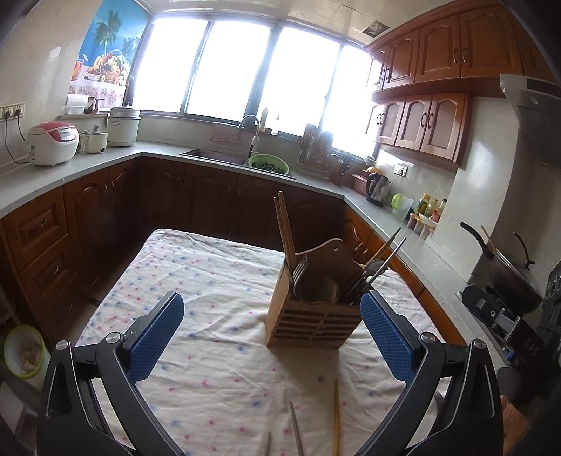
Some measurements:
<question>The kettle @ (377, 187) vs the wooden slatted utensil holder @ (312, 324): how much deeper into the scene is the first? Reply in plain English.</question>
<answer>Looks like 1.14 m.</answer>
<question>The floral cloth @ (210, 281) vs point (164, 288): how much deeper into the scene is the first? Reply in plain English.</question>
<answer>Looks like 0.06 m.</answer>
<question>The green colander @ (269, 160) vs point (343, 254): how much deeper into the scene is the first? Reply in plain English.</question>
<answer>Looks like 1.33 m.</answer>
<question>Based on this photo, what's the distance between the wooden slatted utensil holder @ (312, 324) and the kettle @ (377, 187)? Reply in plain English.</question>
<answer>Roughly 1.43 m in a straight line.</answer>
